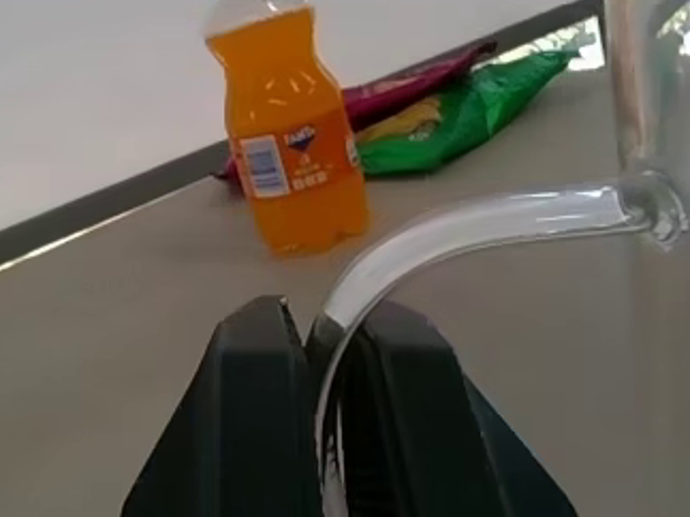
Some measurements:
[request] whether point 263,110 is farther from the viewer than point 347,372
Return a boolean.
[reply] true
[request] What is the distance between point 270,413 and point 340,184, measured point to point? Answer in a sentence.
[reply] My estimate is 14.5 inches.
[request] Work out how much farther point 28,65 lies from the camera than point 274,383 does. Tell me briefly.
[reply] About 25.6 inches further away.
